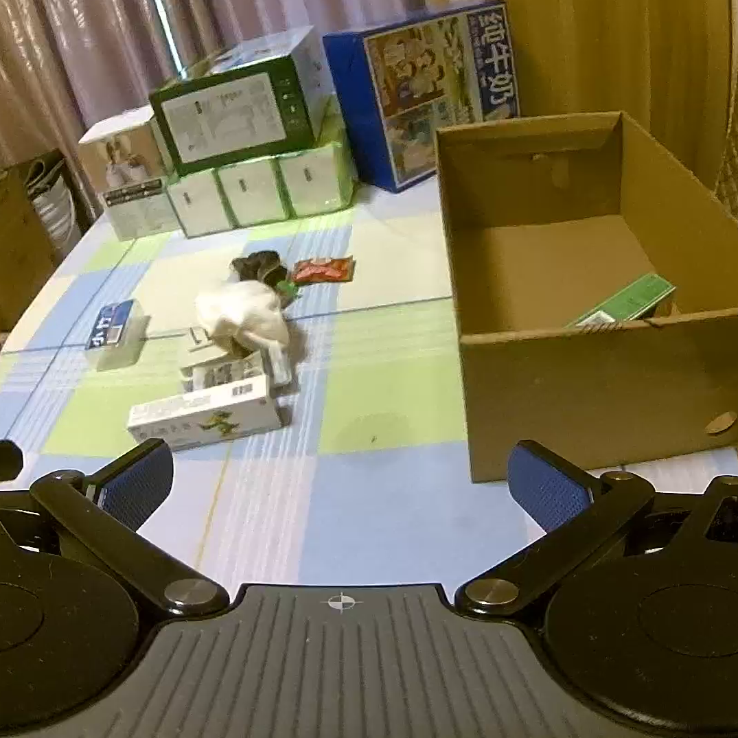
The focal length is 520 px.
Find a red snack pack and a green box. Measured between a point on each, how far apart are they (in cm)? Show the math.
Red snack pack: pixel (309, 271), depth: about 56.9 cm
Green box: pixel (252, 101), depth: about 60.2 cm
Offset in the image plane: about 23.5 cm
Depth offset = 60.2 - 56.9 = 3.3 cm
Distance = sqrt(offset in the image plane^2 + depth offset^2) = sqrt(23.5^2 + 3.3^2) = 23.7 cm
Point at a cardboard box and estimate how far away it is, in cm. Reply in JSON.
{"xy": [561, 209], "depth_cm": 53.9}
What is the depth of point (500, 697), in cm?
3.9
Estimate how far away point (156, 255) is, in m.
0.72
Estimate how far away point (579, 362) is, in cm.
25.3
